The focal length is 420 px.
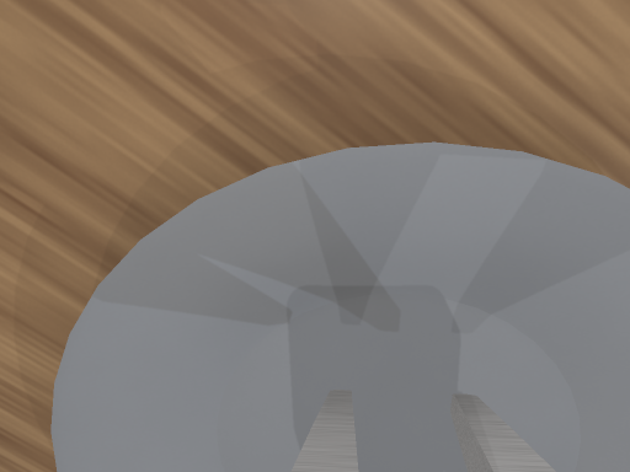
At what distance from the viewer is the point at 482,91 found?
9.8cm

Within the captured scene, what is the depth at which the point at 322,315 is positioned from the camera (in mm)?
117

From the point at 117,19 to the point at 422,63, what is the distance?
0.236ft

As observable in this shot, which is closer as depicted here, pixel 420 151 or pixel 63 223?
pixel 420 151

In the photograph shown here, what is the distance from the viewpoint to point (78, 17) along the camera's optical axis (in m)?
0.099

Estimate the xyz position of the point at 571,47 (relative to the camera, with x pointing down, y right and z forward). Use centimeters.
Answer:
(-4.2, 5.7, 9.4)

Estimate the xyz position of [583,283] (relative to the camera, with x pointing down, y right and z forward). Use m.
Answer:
(0.011, 0.063, 0.099)

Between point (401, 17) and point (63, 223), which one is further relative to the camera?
point (63, 223)

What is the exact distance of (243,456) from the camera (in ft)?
0.447

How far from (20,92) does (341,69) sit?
8.1 centimetres

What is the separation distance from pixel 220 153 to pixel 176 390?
0.228 feet

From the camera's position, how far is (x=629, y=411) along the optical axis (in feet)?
0.374

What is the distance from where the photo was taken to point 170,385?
0.397 ft

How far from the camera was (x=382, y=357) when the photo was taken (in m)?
0.120

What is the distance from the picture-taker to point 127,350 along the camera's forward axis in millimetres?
111

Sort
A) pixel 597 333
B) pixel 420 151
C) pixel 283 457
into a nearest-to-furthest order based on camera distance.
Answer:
pixel 420 151, pixel 597 333, pixel 283 457

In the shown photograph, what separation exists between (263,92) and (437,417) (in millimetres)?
103
